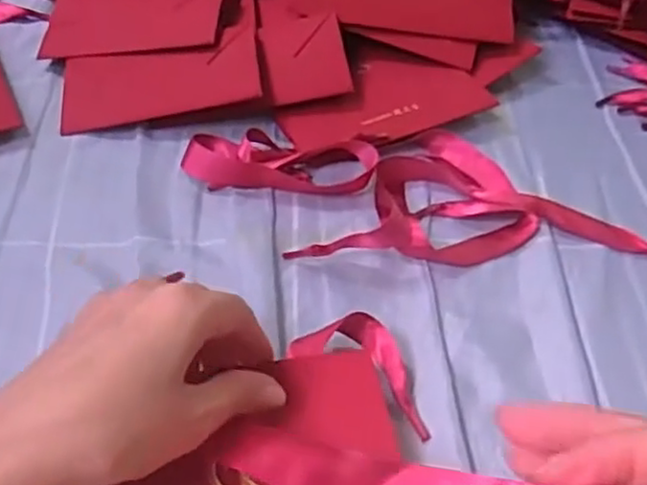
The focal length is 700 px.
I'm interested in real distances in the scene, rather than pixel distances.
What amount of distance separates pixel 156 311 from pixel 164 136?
0.241 meters

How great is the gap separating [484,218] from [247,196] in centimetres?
14.4

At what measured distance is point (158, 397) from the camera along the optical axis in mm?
234

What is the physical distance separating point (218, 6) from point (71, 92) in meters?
0.120

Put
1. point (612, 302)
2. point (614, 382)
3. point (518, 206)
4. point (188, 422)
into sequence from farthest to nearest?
point (518, 206) > point (612, 302) > point (614, 382) > point (188, 422)

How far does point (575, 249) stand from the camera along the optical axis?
0.422m

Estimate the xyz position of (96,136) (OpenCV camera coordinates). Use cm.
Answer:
(-15.4, -7.2, 46.3)

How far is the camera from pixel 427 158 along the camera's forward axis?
0.465 m

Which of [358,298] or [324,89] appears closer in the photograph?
[358,298]

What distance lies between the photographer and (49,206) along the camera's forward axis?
1.362ft

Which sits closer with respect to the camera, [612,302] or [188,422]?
[188,422]

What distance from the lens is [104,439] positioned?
0.215 m

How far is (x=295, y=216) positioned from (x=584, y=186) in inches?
7.31

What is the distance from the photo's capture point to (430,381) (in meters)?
0.350

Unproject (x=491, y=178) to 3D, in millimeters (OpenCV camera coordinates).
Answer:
(104, -40, 457)

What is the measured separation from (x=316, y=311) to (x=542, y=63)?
304 mm

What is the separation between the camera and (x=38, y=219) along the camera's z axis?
40.7 centimetres

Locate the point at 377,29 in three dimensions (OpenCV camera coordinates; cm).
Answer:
(3.7, -15.2, 50.7)

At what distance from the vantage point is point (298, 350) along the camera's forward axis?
335mm

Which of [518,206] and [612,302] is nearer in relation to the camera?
[612,302]

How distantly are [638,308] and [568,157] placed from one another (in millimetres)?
126

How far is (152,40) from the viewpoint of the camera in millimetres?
492

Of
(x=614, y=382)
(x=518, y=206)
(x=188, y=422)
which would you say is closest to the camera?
(x=188, y=422)
